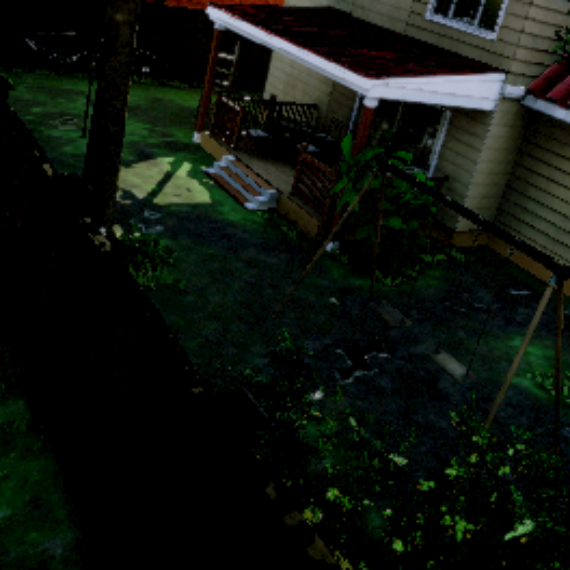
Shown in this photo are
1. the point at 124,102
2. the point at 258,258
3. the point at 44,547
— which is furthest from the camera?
the point at 258,258

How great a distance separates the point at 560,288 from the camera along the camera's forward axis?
6.98 m

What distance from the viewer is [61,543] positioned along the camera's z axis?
585cm

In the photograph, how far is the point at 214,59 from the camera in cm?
1536

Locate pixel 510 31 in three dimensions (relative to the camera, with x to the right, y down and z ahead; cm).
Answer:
(415, -467, 1197)

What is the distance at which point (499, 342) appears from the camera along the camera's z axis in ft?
34.8

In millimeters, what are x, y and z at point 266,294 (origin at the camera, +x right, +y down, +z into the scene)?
(-248, 84, 10319)

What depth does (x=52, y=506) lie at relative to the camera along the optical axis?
6.13 meters

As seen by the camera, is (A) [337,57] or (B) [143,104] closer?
(A) [337,57]

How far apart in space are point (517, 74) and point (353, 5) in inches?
198

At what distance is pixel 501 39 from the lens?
12150 millimetres

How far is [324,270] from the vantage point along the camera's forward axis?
37.7 ft

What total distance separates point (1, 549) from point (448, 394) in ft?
17.8

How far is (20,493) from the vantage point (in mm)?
6205

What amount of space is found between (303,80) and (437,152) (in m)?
5.21

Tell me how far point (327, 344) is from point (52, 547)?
4.53m

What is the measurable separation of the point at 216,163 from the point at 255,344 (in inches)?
258

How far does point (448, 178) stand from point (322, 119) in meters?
4.49

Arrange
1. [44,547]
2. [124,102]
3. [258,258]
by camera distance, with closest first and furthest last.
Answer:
[44,547] → [124,102] → [258,258]

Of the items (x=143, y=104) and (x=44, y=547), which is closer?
(x=44, y=547)

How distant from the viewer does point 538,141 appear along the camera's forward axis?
511 inches

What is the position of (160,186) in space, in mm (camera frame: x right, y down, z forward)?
(-2341, -1937, 13172)
